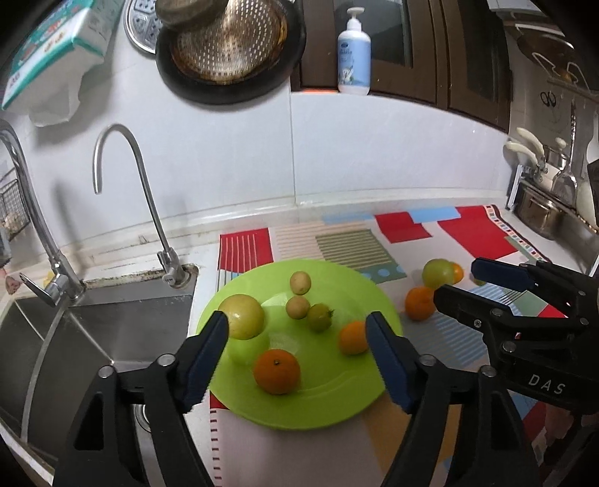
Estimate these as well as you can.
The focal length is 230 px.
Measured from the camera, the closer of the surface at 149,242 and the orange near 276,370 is the orange near 276,370.
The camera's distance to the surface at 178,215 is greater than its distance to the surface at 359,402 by 8.8 inches.
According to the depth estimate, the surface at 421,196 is 17.8 inches from the camera.
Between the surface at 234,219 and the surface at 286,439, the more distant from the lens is the surface at 234,219.
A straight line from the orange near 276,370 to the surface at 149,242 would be 14.4 inches long.
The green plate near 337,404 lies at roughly 6.5 inches from the camera.
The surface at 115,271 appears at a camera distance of 14.2 inches.
